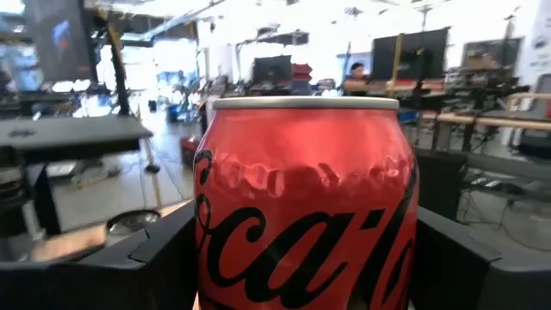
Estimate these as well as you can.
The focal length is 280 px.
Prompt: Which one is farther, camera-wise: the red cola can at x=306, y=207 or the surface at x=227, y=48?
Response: The surface at x=227, y=48, I'd say.

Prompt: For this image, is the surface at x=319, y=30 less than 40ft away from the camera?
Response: Yes.

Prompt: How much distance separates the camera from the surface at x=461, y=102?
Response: Its depth is about 7.9ft.

